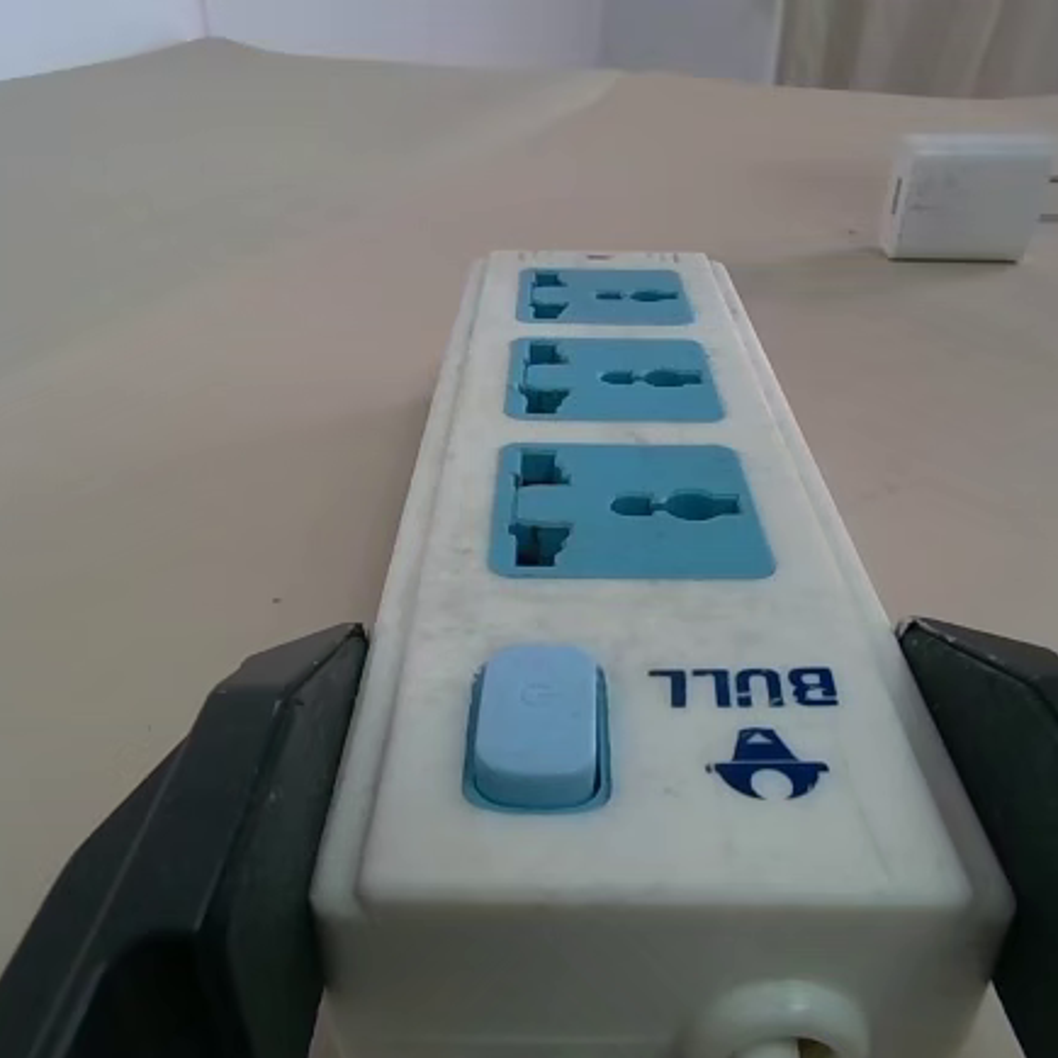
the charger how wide Approximately 4.8 cm
